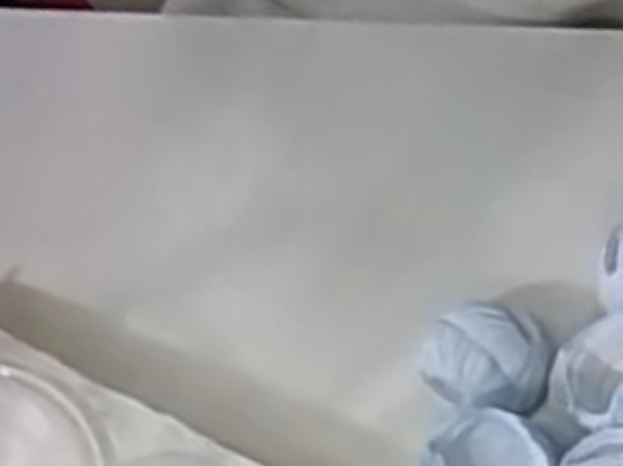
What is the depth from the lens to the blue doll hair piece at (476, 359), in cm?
25.3
